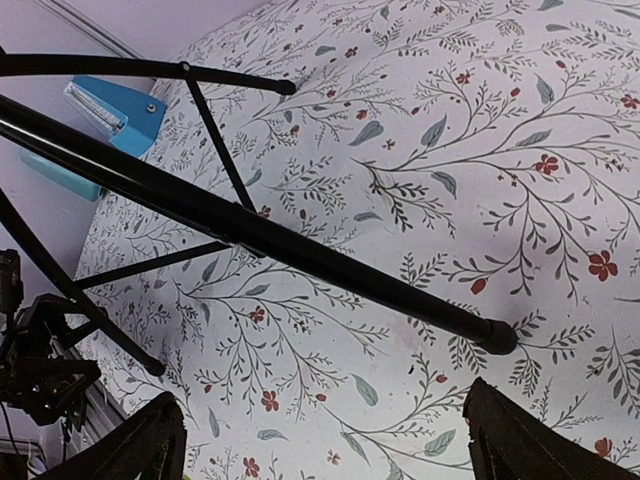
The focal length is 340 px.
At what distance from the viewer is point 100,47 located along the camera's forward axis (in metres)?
0.65

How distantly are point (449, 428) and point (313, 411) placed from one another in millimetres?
97

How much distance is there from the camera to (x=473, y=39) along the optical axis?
251 mm

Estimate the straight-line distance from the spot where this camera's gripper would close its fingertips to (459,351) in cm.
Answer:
12.3

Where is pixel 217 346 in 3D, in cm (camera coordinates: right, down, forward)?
(-9.6, 10.0, 29.6)

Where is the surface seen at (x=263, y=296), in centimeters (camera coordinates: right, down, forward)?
(-4.9, 4.9, 28.5)

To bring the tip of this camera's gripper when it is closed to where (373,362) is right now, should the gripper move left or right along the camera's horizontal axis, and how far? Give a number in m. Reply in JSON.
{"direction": "right", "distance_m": 0.033}

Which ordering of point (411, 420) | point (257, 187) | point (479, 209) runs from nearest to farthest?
point (411, 420), point (479, 209), point (257, 187)

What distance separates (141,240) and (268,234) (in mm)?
414

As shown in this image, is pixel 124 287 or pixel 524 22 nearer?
pixel 524 22

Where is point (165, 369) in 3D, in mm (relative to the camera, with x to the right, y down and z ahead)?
(-171, 144, 329)

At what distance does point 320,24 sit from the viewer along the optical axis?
392 mm

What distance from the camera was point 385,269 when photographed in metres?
0.23

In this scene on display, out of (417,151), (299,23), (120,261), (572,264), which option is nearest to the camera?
(572,264)

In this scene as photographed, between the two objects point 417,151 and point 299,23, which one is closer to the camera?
point 417,151

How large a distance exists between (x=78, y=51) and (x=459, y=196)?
35.88 inches

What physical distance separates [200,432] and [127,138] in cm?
52.2

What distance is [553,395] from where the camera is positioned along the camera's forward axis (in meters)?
0.14

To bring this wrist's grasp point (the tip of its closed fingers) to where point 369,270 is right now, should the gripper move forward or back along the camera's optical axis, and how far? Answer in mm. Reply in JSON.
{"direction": "forward", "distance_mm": 43}

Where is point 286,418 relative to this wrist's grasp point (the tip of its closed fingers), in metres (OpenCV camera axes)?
(-0.028, 0.083, 0.138)

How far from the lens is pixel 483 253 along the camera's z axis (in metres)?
0.20

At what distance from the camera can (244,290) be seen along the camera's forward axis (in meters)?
0.30

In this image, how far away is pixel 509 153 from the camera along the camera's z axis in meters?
0.21

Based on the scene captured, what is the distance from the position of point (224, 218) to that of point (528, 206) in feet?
0.59

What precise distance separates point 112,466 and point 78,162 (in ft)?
0.32

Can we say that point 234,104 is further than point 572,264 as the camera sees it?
Yes

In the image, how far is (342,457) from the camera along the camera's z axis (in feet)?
0.65
